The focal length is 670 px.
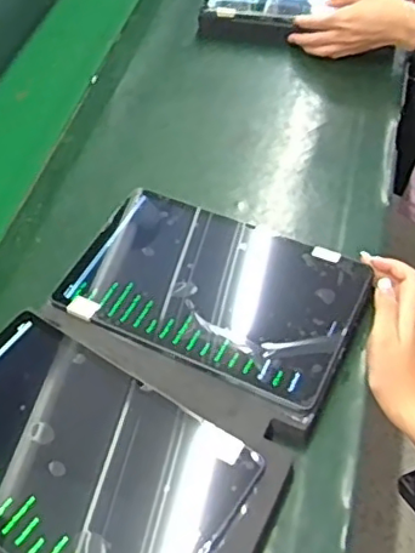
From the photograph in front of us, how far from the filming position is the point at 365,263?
64.5 cm

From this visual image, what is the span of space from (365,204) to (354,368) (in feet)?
0.69

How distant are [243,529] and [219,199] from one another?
38.2 centimetres

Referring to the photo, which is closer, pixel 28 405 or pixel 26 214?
pixel 28 405

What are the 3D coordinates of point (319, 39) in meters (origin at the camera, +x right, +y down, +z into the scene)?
(0.147, -0.313, 0.903)

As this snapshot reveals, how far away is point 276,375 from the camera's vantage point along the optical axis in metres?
0.57

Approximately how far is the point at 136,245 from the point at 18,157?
30.7 centimetres

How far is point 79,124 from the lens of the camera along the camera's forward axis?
83.2 cm

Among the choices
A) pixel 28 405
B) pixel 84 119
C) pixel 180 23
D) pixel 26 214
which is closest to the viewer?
pixel 28 405

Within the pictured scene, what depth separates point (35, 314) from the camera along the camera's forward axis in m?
0.61

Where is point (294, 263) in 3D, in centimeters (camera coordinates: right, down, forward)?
(8.2, -1.2, 64.3)

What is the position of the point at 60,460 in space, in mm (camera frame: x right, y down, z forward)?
(-114, 142, 511)

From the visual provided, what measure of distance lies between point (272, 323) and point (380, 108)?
39.2cm

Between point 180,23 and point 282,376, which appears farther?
point 180,23

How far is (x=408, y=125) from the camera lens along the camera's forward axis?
115.5 cm

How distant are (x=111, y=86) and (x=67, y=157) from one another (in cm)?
13.9

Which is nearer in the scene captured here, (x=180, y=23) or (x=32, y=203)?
(x=32, y=203)

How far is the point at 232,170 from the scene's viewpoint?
787 mm

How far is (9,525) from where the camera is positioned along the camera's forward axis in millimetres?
482

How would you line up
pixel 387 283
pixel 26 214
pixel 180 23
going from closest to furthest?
pixel 387 283 < pixel 26 214 < pixel 180 23

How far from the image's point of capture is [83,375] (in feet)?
1.81

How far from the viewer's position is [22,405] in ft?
1.75

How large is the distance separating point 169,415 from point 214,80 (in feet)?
1.66
